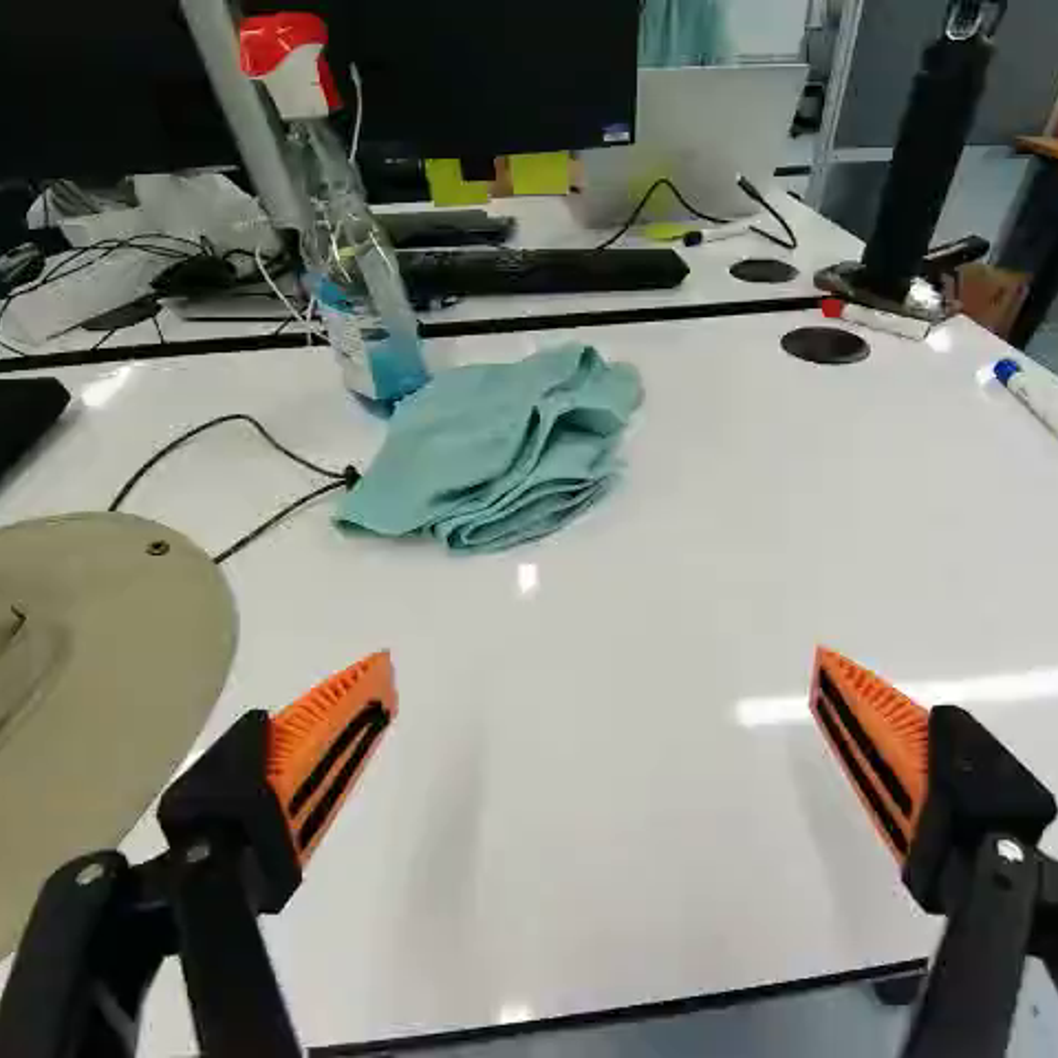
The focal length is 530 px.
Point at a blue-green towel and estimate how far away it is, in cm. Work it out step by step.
Position in the image: (503, 450)
Edge pixels: (353, 485), (627, 426)
Apparent span = sqrt((627 - 353)^2 + (485 - 426)^2) = 280 px
Physical span: about 20.1 cm
Distance = focal length * physical span / apparent span = 530 * 20.1 / 280 = 38.0 cm
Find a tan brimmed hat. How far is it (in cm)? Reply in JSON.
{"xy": [69, 662], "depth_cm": 27.0}
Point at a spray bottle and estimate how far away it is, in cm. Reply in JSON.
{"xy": [360, 276], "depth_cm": 39.8}
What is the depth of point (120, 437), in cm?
46.1
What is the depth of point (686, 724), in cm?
25.8
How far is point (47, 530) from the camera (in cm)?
37.0
